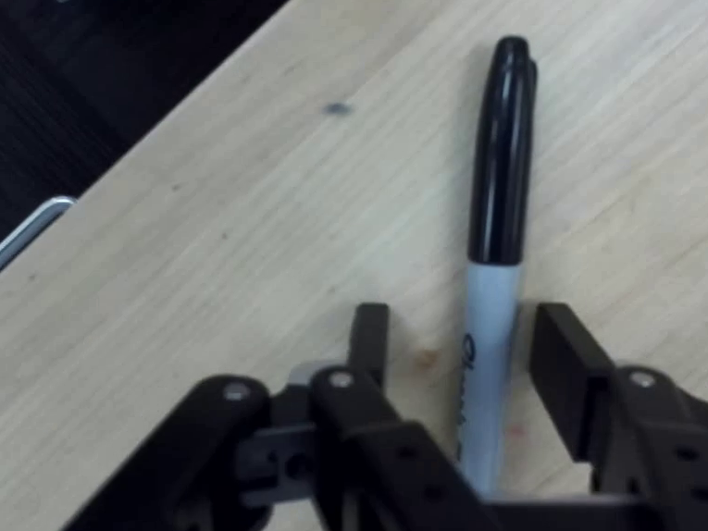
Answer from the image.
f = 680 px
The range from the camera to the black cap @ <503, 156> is 15.4 cm.
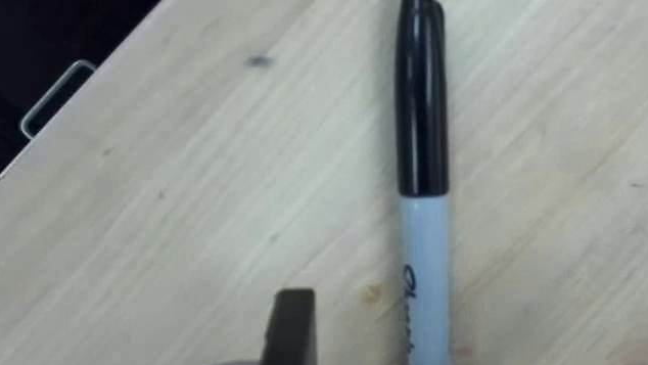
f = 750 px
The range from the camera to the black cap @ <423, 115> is 18.2 cm.
